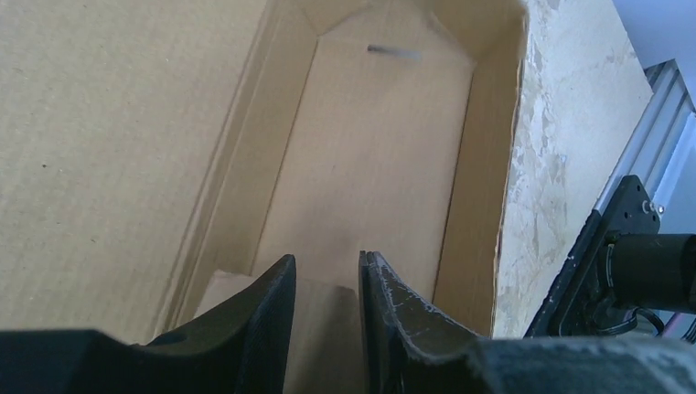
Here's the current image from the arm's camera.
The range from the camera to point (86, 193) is 12.8 cm.
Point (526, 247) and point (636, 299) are 9.8 cm apart.
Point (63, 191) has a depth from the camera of 12.4 cm.
